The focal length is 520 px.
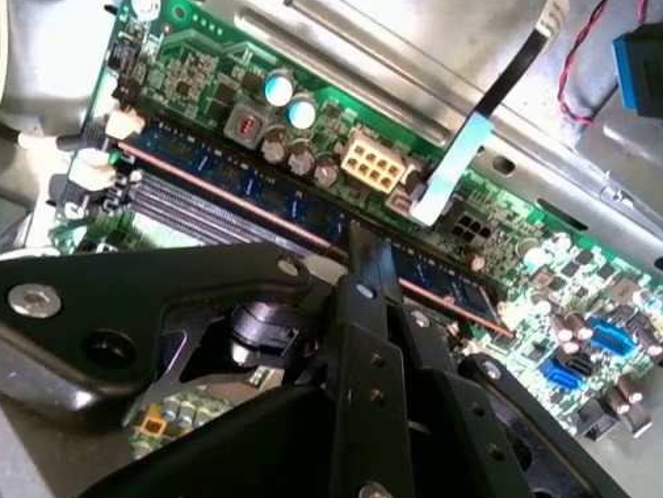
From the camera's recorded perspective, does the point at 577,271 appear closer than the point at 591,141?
No

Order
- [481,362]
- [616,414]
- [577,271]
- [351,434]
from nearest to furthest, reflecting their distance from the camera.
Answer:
[351,434] < [481,362] < [577,271] < [616,414]

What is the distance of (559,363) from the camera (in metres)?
0.215

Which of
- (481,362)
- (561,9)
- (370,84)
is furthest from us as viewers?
(370,84)

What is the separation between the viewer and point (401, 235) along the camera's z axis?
0.604ft

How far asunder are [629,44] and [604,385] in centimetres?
15.4

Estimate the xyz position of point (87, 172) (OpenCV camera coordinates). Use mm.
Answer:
(-73, -23, 157)

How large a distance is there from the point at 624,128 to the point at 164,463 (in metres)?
0.165

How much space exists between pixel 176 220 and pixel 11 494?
12.4 centimetres

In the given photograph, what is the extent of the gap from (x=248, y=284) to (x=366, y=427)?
0.038 metres

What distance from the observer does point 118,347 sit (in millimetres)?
72

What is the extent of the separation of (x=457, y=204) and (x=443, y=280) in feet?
0.087

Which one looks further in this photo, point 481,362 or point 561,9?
point 561,9

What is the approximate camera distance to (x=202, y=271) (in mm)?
96

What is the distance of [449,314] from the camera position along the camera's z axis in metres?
0.200

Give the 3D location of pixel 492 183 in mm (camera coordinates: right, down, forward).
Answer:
(56, -23, 182)

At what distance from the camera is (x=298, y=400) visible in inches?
3.27

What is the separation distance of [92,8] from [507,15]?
12.9 centimetres

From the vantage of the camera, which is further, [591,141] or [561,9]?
[591,141]

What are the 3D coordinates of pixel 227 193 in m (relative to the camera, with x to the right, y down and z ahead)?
(-0.029, -0.015, 0.147)

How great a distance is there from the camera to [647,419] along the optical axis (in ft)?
0.704

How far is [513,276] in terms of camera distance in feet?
0.652

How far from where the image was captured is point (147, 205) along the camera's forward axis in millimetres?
176
